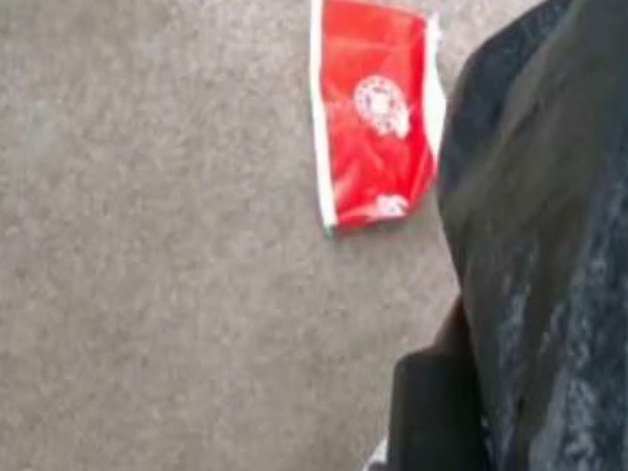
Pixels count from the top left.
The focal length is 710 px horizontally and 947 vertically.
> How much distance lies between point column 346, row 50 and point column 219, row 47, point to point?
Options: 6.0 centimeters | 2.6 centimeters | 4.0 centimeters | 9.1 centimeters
9.1 centimeters
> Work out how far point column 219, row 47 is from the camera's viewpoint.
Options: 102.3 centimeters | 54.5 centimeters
54.5 centimeters
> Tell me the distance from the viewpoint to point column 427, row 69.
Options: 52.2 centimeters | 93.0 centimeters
52.2 centimeters
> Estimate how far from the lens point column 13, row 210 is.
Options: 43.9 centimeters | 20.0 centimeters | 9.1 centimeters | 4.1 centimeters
43.9 centimeters
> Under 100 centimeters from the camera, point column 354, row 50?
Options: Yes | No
Yes
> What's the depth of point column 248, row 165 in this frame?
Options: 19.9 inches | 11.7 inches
19.9 inches
